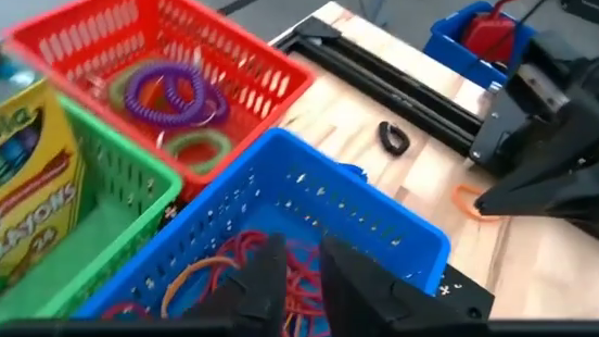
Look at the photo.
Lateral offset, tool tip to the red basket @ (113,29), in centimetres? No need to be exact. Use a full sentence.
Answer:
Centering the tool tip on the red basket @ (113,29) calls for a sideways translation of 12 cm to the left.
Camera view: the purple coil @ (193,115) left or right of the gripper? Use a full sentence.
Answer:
To bring the tool in line with the purple coil @ (193,115), nudge it left.
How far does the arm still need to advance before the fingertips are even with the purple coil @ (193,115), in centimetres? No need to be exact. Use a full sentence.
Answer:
Along where the gripper points, the separation between its tips and the purple coil @ (193,115) is 13 cm.
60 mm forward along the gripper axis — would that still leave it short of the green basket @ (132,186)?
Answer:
Yes.
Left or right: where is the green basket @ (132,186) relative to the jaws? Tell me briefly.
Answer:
The green basket @ (132,186) lies to the gripper's left.
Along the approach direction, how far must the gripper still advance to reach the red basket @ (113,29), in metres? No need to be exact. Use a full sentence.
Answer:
Measured along the approach axis, the fingertips are short of the red basket @ (113,29) by 0.18 m.
